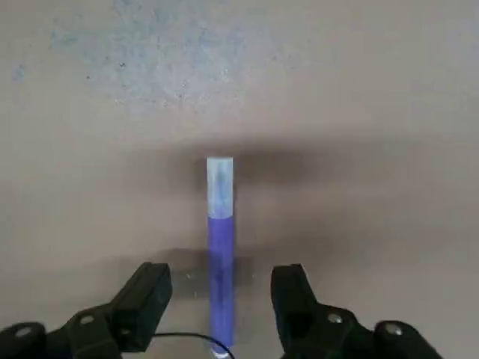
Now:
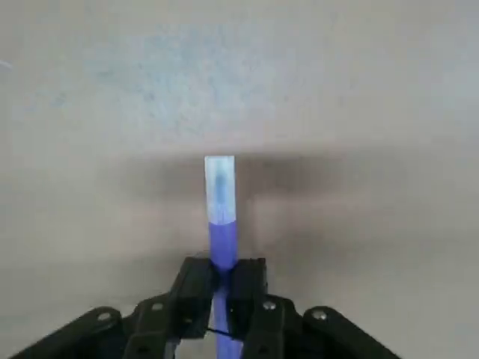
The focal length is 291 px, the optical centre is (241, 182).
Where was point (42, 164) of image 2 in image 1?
[11, 150]
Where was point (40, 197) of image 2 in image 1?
[11, 186]
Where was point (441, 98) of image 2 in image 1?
[446, 54]
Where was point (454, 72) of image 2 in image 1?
[460, 23]
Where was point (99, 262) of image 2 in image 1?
[81, 254]
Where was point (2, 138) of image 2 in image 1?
out of view
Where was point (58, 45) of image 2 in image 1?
[16, 15]
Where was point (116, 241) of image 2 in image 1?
[98, 230]
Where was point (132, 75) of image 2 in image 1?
[103, 46]
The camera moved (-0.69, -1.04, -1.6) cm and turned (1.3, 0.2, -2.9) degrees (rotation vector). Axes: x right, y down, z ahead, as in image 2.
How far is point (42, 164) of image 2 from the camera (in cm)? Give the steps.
Match in image 1: (11, 150)
Lens distortion: small
With the camera's turn undone = (11, 150) rotated by (-1.3, -0.2, 2.9) degrees = (12, 145)
Shift in x = 12 - 42 = -30 px
Pixels from centre = 12 - 241 = -229 px
Depth = (focal length × move right - pixels from centre × move ahead) / shift = (291 × (-0.69) - (-229) × (-1.6)) / (-30) = (-200.79 - 366.4) / (-30) = -567.19 / (-30) = 18.9 cm
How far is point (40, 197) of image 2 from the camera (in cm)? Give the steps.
Match in image 1: (11, 186)
Lens distortion: small
With the camera's turn undone = (11, 186) rotated by (-1.3, -0.2, 2.9) degrees = (9, 181)
Shift in x = 9 - 40 = -31 px
Pixels from centre = 9 - 241 = -232 px
Depth = (focal length × move right - pixels from centre × move ahead) / shift = (291 × (-0.69) - (-232) × (-1.6)) / (-31) = (-200.79 - 371.2) / (-31) = -571.99 / (-31) = 18.5 cm
